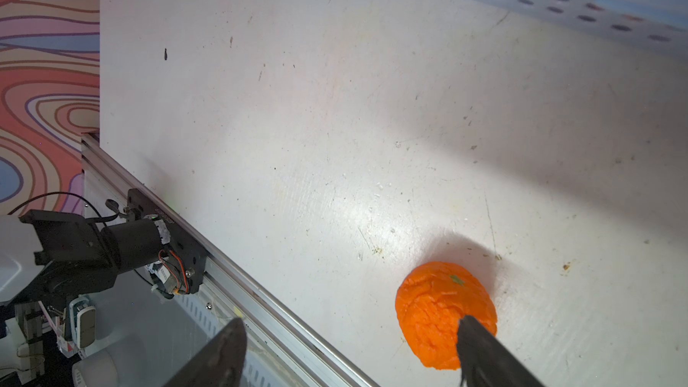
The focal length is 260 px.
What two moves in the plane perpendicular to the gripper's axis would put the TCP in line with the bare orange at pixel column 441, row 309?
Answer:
5.3 cm to the right and 4.7 cm down.
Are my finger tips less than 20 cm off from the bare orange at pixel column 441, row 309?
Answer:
Yes.
